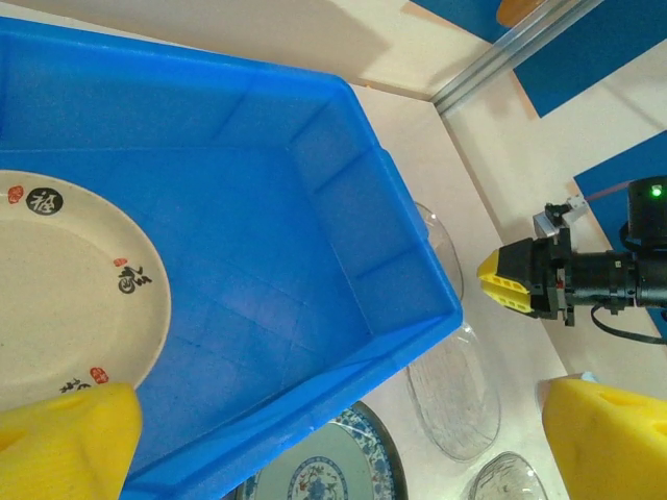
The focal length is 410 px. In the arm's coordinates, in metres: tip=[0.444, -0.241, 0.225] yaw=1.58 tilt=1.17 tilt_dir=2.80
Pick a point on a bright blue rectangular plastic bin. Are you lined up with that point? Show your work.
Bright blue rectangular plastic bin: pixel (251, 169)
Going straight down, the gripper lands at: (113, 472)
Error right in the image: about 0.048 m
Error up in the image: about 0.251 m
Image right, in the arm's axes = (cos(yaw), sin(yaw)) = (cos(1.58), sin(1.58)) = (-0.009, 1.000)
Image up, in the arm's axes = (-sin(yaw), cos(yaw)) = (-1.000, -0.009)
Move = error right * image right + error up * image up = 0.048 * (-0.009, 1.000) + 0.251 * (-1.000, -0.009) = (-0.251, 0.046) m
Goal = tip + move = (0.444, -0.241) + (-0.251, 0.046) = (0.193, -0.195) m
Length of the move = sqrt((-0.251)^2 + 0.046^2) = 0.255 m
Lined up (within 0.02 m)? 0.255 >= 0.02, so no
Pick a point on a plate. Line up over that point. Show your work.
Plate: pixel (87, 299)
Going straight down, the gripper lands at: (113, 472)
Error right in the image: about -0.042 m
Error up in the image: about 0.088 m
Image right, in the arm's axes = (cos(yaw), sin(yaw)) = (cos(1.58), sin(1.58)) = (-0.009, 1.000)
Image up, in the arm's axes = (-sin(yaw), cos(yaw)) = (-1.000, -0.009)
Move = error right * image right + error up * image up = -0.042 * (-0.009, 1.000) + 0.088 * (-1.000, -0.009) = (-0.088, -0.043) m
Goal = tip + move = (0.444, -0.241) + (-0.088, -0.043) = (0.356, -0.284) m
Length of the move = sqrt((-0.088)^2 + (-0.043)^2) = 0.098 m
Lined up already (within 0.02 m)? 0.098 >= 0.02, so no
